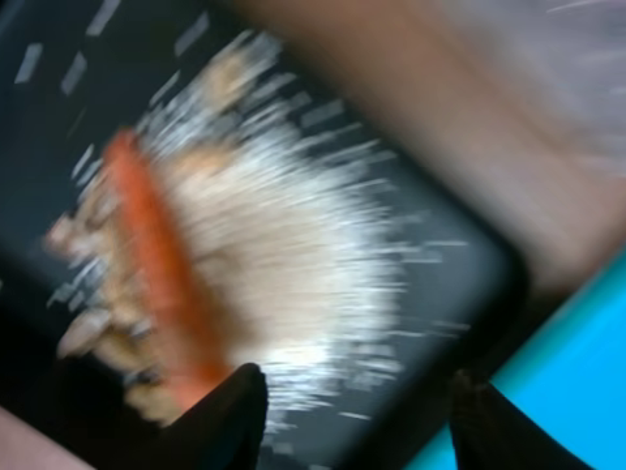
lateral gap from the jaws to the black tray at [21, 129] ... Left 15.1 centimeters.
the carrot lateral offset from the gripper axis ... Left 8.0 centimeters.
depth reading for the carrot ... 18.6 centimeters.
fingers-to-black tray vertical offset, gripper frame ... Up 3.2 centimeters.
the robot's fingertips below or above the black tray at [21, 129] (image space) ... Below.
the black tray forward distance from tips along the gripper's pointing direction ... 11.8 centimeters.
